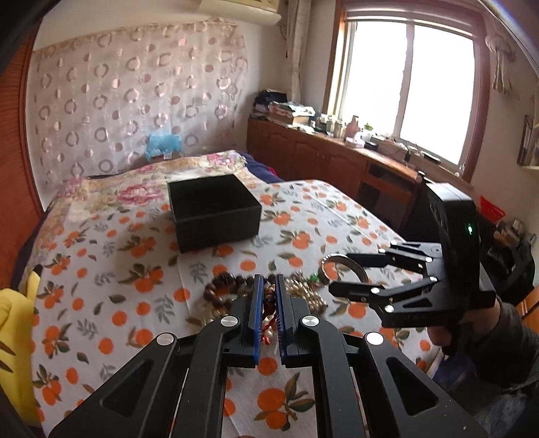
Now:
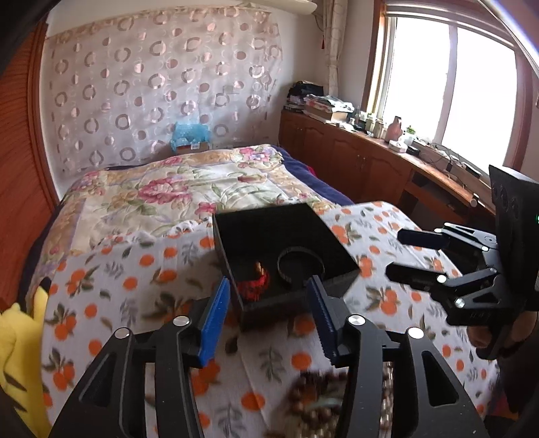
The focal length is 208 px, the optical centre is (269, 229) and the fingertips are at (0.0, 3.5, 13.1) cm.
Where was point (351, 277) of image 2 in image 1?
[255, 209]
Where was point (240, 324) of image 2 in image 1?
[180, 249]
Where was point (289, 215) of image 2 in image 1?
[220, 185]
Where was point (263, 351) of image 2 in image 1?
[194, 264]
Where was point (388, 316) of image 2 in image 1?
[300, 249]
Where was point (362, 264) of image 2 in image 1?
[281, 217]
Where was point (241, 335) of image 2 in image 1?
[180, 254]
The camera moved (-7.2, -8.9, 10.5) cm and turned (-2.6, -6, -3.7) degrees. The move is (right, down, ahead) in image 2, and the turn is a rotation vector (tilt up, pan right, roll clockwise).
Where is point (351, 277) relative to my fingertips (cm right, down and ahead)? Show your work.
In image 1: (255, 209)
Lens distortion: small
With the camera's turn undone = (255, 209) rotated by (2.6, 6, 3.7) degrees = (278, 199)
Disparity in y = 199 − 277 = -78 px
Pixels from centre = 199 − 229 = -30 px
Depth = (focal length × move down − pixels from centre × move ahead) / disparity = (208 × (-8.9) − (-30) × 10.5) / (-78) = (-1851.2 − (-315)) / (-78) = -1536.2 / (-78) = 19.7 cm
Right of the camera ≈ 8.4 cm
Down from the camera ≈ 4.9 cm
From the fingertips = (right, down, depth) − fingertips = (8.4, 4.9, 19.7) − (0.0, 3.5, 13.1) = (8.4, 1.4, 6.6) cm
Between the fingers? no
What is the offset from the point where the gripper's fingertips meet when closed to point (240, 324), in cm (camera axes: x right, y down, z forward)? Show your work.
In image 1: (180, 249)
Lens distortion: too large to triangulate
Depth ≈ 17.9 cm
Right of the camera ≈ -2.7 cm
Down from the camera ≈ 9.0 cm
From the fingertips = (right, down, depth) − fingertips = (-2.7, 9.0, 17.9) − (0.0, 3.5, 13.1) = (-2.7, 5.5, 4.8) cm
Between the fingers? no
